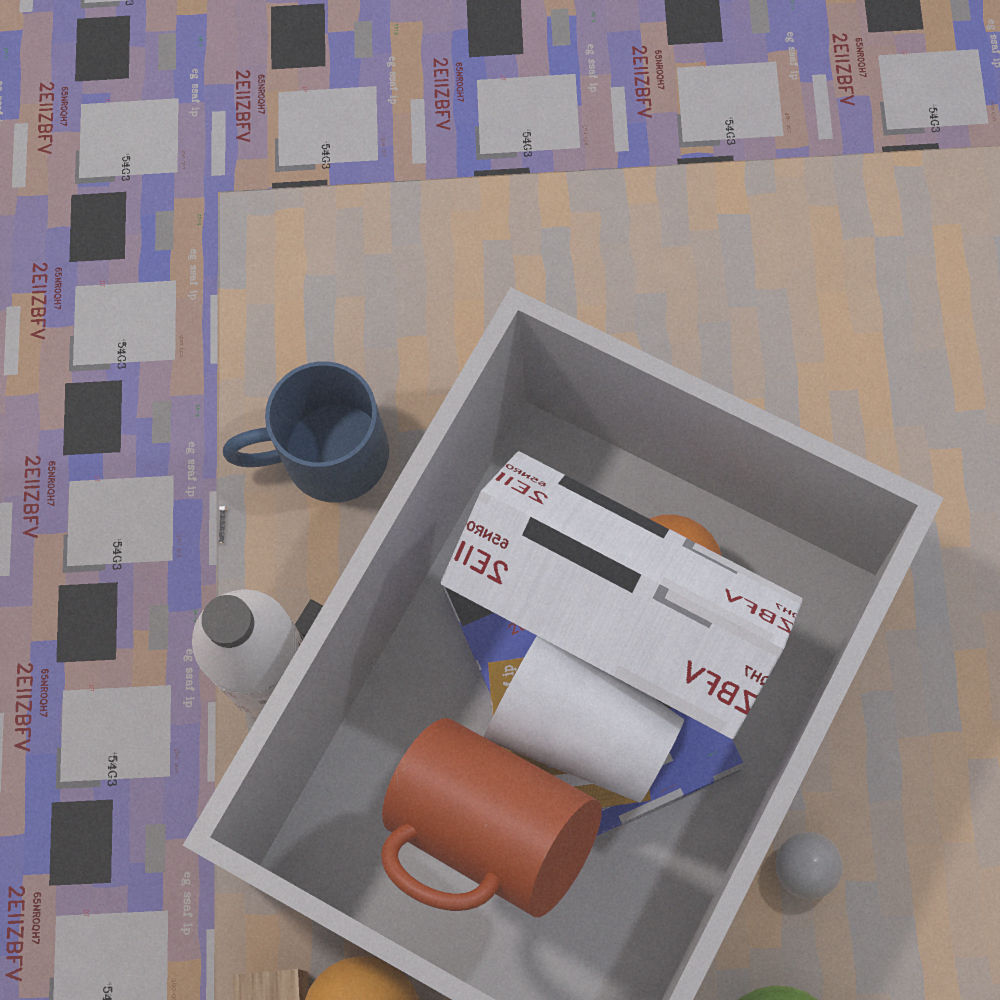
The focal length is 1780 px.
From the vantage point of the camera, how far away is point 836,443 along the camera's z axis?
1.276 meters

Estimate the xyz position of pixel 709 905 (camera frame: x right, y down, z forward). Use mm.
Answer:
(137, 266, 1169)

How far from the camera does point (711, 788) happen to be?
1204 mm

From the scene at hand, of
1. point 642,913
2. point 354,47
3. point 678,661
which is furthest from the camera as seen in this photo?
point 354,47

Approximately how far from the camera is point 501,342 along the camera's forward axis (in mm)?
1133

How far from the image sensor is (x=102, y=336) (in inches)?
91.54

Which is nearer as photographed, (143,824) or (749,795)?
(749,795)

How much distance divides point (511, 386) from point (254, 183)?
1254 mm

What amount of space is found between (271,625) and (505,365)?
231 mm

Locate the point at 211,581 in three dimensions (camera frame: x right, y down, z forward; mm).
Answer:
(-359, 101, 2220)

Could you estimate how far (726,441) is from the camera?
1154mm

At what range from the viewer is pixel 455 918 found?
1186mm

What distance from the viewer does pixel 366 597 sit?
3.681ft

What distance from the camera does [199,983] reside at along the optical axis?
6.813ft

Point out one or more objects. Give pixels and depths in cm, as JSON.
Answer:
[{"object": "cup", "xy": [584, 722], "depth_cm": 105.2}, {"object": "box", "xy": [622, 592], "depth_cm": 103.8}]

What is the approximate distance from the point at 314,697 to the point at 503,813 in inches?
6.56

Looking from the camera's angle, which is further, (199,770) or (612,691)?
(199,770)

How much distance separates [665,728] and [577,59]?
153.8cm
